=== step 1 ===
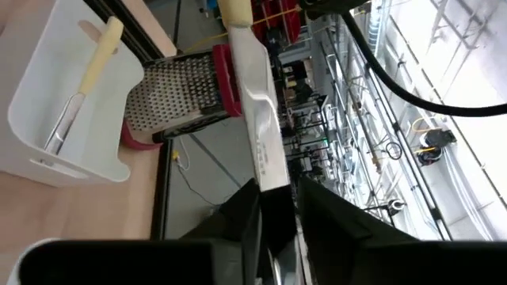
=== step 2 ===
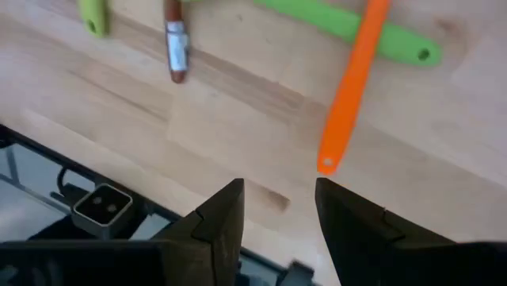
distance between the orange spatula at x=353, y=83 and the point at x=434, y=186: 4.3 inches
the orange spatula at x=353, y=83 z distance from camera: 6.0 inches
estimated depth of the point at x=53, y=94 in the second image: 10.2 inches
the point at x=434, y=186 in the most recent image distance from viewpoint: 7.5 inches
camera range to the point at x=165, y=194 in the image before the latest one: 18.9 inches
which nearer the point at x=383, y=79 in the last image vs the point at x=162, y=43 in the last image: The point at x=383, y=79 in the last image
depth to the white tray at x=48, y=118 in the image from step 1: 12.0 inches
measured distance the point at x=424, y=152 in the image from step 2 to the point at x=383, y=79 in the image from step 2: 2.4 inches
